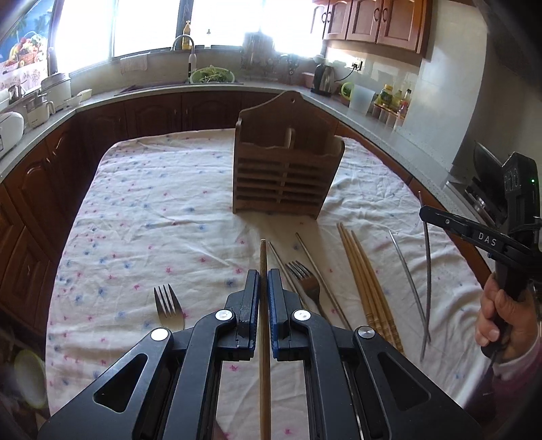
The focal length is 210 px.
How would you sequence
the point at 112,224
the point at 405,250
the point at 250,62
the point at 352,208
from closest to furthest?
the point at 112,224 → the point at 405,250 → the point at 352,208 → the point at 250,62

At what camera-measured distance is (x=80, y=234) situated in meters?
0.244

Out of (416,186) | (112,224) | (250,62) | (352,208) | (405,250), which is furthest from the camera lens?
(250,62)

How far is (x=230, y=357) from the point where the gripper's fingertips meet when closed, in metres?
0.068

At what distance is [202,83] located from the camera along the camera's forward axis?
1047mm

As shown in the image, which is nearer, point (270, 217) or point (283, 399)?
point (283, 399)

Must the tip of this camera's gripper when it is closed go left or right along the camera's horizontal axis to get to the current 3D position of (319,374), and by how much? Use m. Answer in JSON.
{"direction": "right", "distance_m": 0.017}

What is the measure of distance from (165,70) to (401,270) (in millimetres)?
1816

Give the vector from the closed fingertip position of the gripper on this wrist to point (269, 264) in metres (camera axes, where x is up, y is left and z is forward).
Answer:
(-0.019, -0.012, 0.135)

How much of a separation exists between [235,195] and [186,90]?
1.020 m

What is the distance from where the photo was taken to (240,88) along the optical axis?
3.394ft

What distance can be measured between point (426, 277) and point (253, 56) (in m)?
1.617

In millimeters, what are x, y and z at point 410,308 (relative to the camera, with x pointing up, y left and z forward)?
(-128, -221, 231)

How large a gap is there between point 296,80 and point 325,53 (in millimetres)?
613

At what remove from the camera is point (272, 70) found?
1.293m

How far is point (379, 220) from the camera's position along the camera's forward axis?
36.4 centimetres

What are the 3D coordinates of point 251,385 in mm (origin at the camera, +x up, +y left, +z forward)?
(-158, 8, 157)

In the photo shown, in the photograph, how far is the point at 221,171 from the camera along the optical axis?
1.334ft

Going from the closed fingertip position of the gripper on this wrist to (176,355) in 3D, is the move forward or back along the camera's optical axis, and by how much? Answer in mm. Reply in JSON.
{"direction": "back", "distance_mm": 72}

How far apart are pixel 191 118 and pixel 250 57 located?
67.8 centimetres

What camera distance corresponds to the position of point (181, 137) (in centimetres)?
48.0

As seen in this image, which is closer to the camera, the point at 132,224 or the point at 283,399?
the point at 283,399

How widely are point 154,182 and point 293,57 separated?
154.4 cm

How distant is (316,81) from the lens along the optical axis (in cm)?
112.7

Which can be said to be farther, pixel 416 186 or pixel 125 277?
pixel 416 186

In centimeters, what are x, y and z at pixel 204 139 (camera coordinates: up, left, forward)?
(21.1, 14.2, 48.9)

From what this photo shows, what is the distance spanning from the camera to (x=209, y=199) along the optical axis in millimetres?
342
